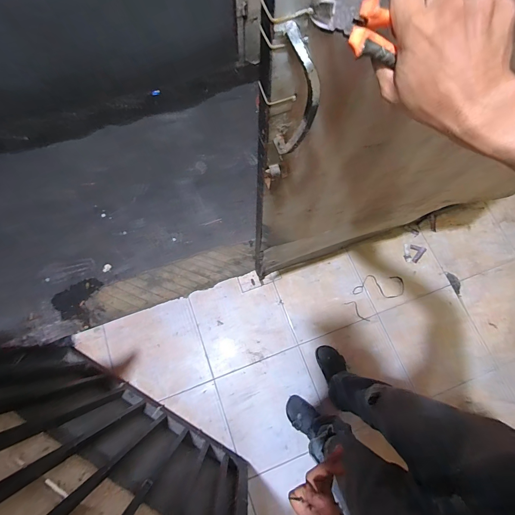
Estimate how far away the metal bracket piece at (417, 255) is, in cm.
147.4
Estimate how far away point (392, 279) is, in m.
1.411
